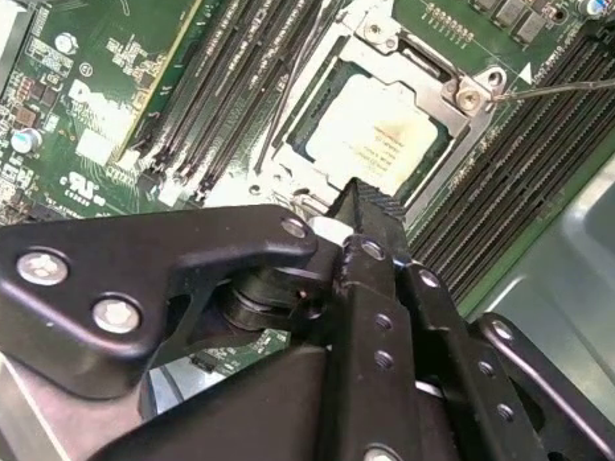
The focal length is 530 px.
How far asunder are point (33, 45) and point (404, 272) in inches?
7.00

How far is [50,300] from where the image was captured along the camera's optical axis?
0.07 meters

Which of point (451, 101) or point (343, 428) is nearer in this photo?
point (343, 428)

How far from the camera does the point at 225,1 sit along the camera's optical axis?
20.1 cm

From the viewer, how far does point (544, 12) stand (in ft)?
0.66

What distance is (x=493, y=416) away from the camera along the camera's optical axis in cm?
8.3

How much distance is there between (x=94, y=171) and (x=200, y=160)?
4.8 cm

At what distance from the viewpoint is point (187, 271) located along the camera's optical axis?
0.297ft

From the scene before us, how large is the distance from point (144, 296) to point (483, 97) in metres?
0.17

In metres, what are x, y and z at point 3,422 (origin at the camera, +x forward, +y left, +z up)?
(0.072, 0.042, -0.026)

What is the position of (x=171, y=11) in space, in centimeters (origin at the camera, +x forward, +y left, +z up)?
(20.6, 5.3, 8.5)

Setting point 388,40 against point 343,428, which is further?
point 388,40

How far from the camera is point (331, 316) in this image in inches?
4.00

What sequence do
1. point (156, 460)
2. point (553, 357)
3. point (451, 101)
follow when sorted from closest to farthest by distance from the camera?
point (156, 460), point (553, 357), point (451, 101)

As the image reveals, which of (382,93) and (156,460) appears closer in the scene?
(156,460)

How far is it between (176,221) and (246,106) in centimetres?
12.8

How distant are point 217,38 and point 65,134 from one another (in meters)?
0.08

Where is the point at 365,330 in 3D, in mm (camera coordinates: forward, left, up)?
(90, -10, -17)

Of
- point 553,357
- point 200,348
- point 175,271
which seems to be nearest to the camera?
point 175,271

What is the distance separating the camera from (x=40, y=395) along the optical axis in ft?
0.22

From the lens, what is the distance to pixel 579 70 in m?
0.21

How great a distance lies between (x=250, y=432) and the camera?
69 mm

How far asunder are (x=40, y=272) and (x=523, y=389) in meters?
0.09
